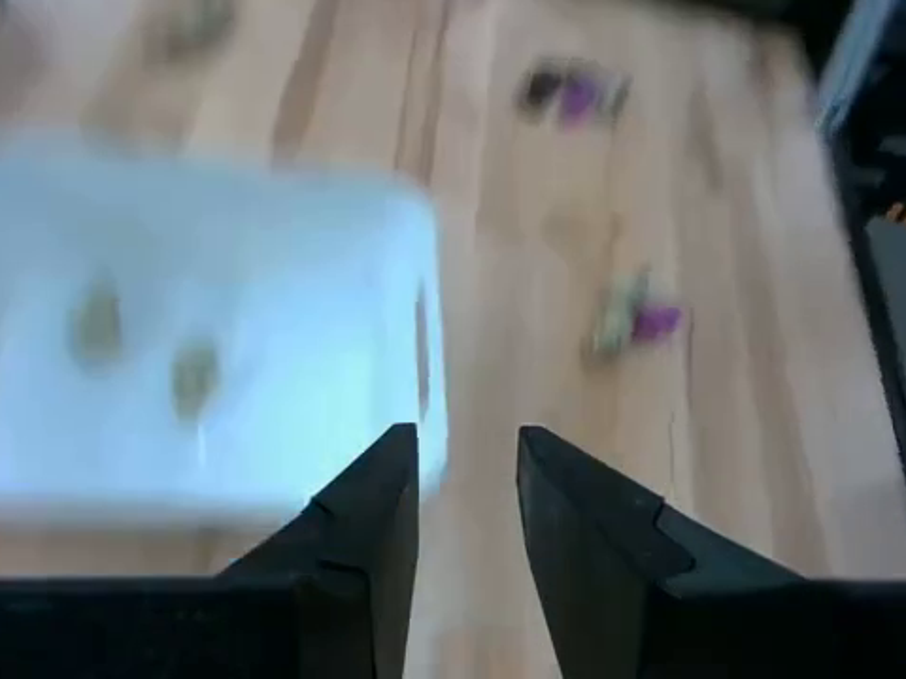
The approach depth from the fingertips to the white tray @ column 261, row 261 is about 20 cm.
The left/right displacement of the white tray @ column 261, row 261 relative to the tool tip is 9 cm left.
